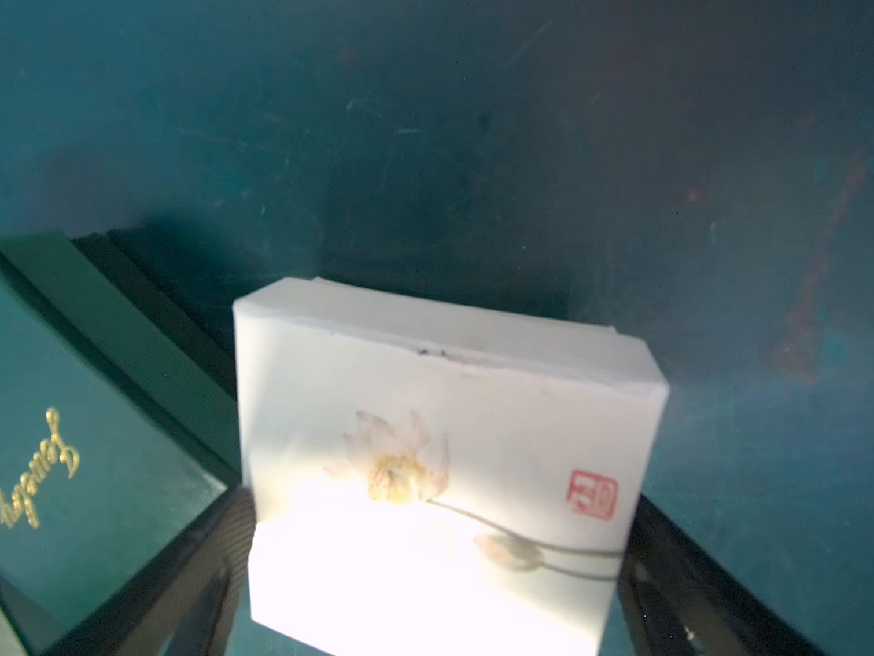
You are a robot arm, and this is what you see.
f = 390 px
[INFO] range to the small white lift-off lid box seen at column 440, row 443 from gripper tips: 1.1 inches
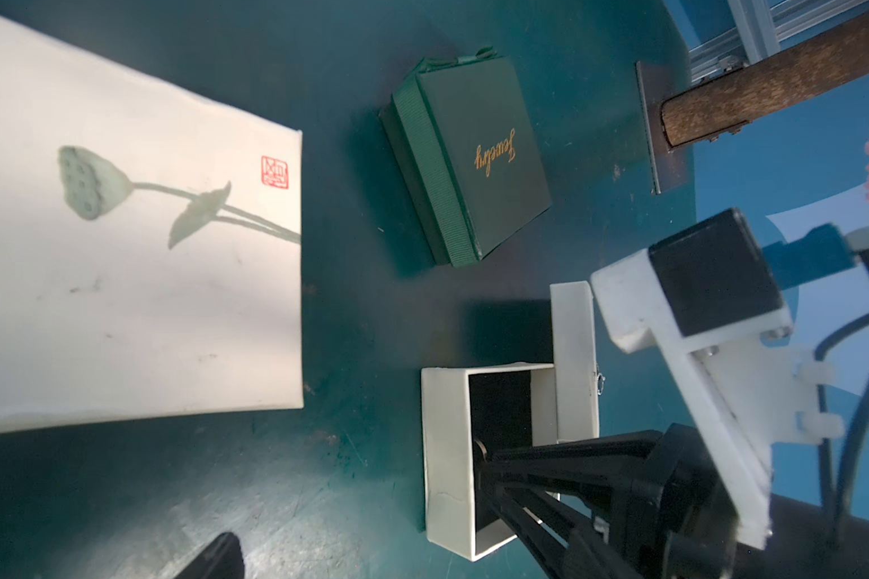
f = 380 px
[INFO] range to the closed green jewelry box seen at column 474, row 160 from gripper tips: 6.1 inches
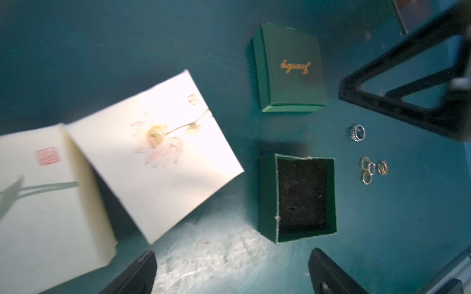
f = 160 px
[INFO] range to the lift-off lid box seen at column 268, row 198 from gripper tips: 3.2 inches
